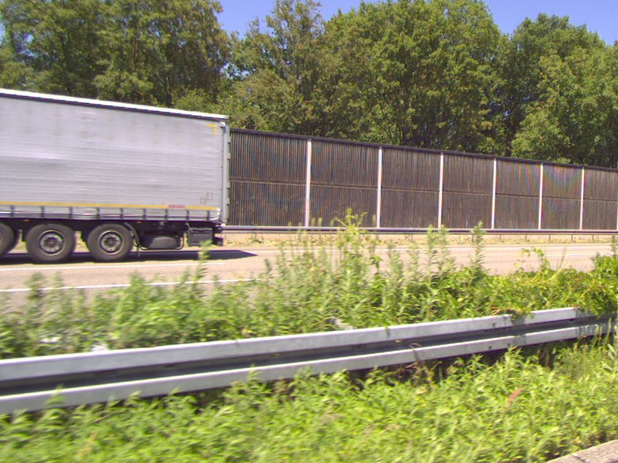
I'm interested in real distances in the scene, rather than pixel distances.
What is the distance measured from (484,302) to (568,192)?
3285 cm

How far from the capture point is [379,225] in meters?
25.1

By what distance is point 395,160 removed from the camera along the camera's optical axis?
1089 inches

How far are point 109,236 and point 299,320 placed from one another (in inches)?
464

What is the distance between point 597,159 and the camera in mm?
36850

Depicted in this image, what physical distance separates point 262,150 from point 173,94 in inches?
1493

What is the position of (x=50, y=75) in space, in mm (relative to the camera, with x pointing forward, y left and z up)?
(40528, 18257, 10814)

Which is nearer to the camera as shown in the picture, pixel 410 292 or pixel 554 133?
pixel 410 292

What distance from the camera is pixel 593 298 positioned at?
4848 millimetres

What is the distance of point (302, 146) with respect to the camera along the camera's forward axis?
25.6 m

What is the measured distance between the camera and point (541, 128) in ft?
113

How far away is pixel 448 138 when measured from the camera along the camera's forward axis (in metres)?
31.7

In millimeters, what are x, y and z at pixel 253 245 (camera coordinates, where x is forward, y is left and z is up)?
(20193, 2004, -510)

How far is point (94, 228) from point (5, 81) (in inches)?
1300

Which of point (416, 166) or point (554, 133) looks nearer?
point (416, 166)

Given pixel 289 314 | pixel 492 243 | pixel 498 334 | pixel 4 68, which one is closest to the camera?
pixel 289 314

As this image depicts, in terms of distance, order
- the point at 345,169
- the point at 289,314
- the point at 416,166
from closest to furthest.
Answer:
1. the point at 289,314
2. the point at 345,169
3. the point at 416,166

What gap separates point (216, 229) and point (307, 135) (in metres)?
10.3

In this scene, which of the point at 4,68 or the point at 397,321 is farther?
the point at 4,68

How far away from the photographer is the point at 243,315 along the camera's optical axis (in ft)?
12.1

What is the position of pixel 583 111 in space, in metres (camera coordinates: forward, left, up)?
(35.45, -19.69, 8.29)

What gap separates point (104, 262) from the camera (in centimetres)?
1378

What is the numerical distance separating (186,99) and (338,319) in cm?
4033
